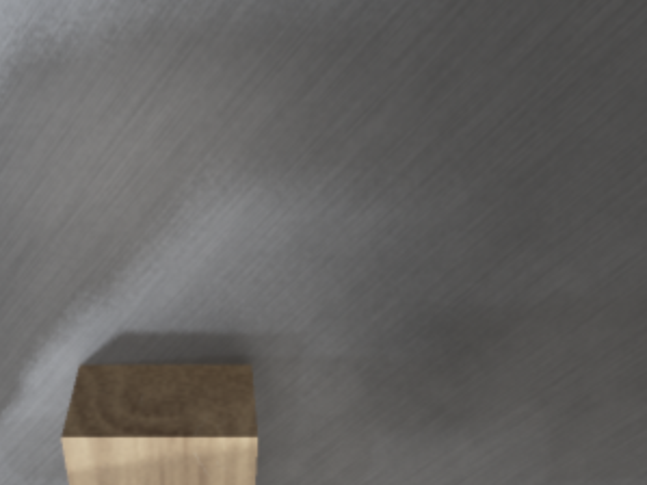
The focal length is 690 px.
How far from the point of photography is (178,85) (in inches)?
3.27

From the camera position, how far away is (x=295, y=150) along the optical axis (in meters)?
0.089

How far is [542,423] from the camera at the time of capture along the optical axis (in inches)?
4.60

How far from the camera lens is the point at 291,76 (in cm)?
8.5

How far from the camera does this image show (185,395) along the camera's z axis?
0.096m

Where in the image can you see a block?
(163, 481)

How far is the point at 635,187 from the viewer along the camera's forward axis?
0.324 feet

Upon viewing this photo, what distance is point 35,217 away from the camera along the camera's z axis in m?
0.088
